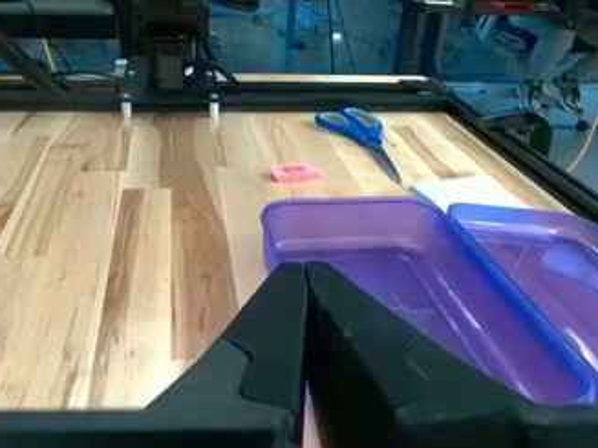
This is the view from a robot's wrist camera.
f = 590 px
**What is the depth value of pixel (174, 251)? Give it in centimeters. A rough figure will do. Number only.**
44

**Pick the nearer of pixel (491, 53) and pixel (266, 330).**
pixel (266, 330)

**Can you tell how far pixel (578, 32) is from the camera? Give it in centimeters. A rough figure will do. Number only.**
254

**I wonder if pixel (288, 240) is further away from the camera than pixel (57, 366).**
yes

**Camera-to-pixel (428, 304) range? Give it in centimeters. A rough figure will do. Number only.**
41

